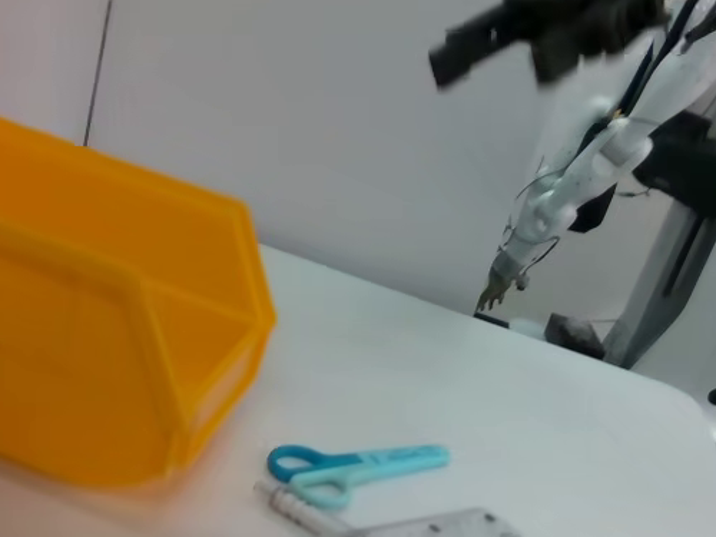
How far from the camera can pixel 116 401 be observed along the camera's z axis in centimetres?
37.3

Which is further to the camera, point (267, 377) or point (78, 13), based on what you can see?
point (78, 13)

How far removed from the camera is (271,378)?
0.563 m

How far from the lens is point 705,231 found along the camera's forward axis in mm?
1932

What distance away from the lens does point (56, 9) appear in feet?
2.301

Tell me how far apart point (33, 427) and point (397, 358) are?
31.4cm

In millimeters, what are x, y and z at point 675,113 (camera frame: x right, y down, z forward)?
(630, -308, 1792)

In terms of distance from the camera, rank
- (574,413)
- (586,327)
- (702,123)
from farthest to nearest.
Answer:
(586,327) > (702,123) > (574,413)

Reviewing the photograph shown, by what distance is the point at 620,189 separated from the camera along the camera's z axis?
91.27 inches

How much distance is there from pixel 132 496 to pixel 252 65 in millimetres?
475

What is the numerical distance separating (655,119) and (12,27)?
4.705ft

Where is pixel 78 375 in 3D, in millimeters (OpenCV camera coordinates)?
(-122, 47, 374)

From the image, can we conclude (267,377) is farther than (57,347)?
Yes

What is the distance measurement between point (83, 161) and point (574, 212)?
5.179ft

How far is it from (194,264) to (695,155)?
1611mm

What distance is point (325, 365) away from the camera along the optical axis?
23.81 inches

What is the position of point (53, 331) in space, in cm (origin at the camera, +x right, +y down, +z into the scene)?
(-13.0, 2.7, 36.9)

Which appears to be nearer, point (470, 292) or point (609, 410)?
point (609, 410)

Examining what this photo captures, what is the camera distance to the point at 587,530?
0.503m

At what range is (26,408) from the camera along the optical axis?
1.271ft

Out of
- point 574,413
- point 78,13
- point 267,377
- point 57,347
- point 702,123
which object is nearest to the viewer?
point 57,347

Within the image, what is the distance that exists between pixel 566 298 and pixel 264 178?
1.858 m

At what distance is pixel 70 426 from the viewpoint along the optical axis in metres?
0.385
